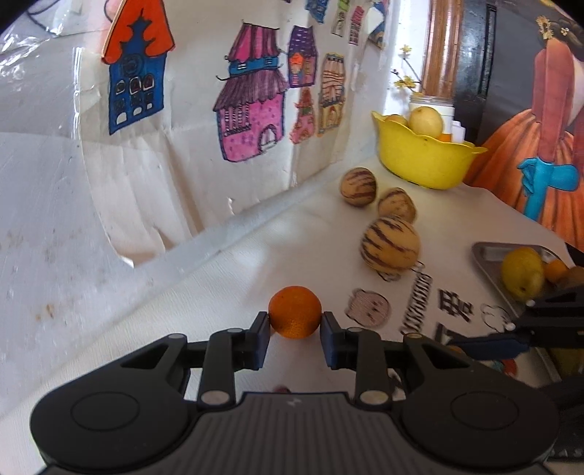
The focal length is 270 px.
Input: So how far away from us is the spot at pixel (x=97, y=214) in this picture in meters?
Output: About 0.110 m
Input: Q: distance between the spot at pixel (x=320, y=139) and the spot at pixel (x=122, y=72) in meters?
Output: About 0.233 m
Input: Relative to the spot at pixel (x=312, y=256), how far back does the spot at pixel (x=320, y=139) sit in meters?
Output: About 0.054 m
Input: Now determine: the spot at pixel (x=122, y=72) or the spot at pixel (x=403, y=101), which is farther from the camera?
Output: The spot at pixel (x=403, y=101)
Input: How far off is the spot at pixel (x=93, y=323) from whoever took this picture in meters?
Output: About 0.134 m
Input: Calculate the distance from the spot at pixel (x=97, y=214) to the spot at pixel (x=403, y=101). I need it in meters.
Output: About 0.548 m
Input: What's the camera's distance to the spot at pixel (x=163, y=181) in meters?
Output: About 0.139 m
